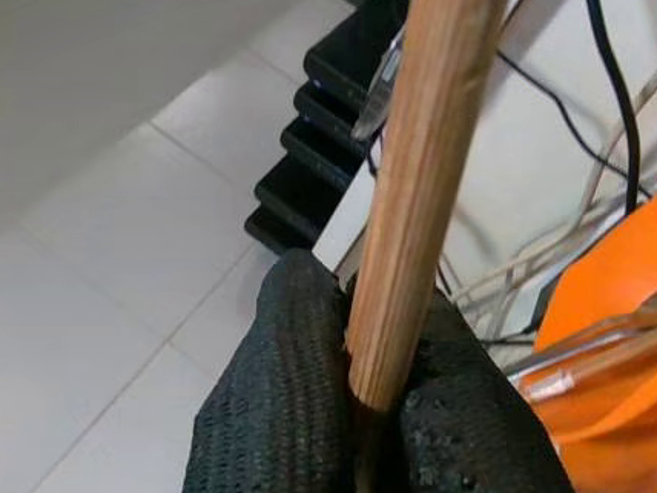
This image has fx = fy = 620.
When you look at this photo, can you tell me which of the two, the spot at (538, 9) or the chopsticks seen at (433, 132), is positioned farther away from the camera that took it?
the spot at (538, 9)
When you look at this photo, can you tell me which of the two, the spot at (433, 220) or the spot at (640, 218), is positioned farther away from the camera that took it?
the spot at (640, 218)
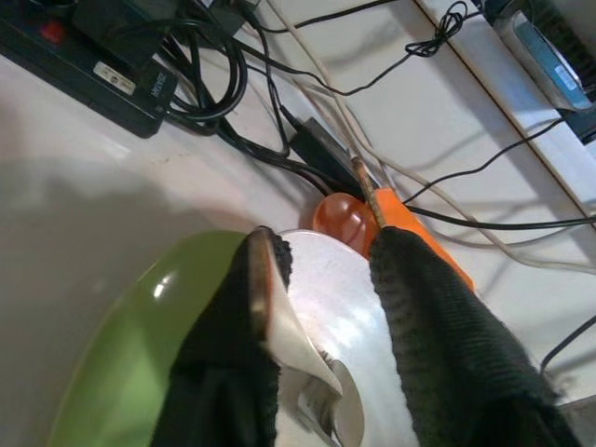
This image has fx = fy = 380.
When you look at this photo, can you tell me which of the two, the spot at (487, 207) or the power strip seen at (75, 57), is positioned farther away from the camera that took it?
the spot at (487, 207)
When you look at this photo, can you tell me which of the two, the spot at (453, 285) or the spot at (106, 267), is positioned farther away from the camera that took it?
the spot at (106, 267)
